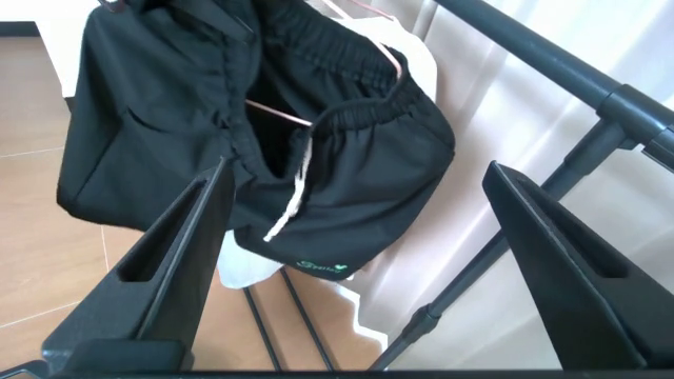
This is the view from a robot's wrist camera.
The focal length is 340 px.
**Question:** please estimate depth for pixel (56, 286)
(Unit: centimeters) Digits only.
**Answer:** 108.9

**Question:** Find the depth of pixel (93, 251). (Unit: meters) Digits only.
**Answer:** 1.196

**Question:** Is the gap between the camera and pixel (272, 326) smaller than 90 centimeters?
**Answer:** nope

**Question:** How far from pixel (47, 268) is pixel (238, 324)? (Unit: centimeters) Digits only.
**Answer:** 65.8

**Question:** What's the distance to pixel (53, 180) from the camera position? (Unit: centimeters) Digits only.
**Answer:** 133.4

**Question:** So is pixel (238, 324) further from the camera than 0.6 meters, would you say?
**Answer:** yep

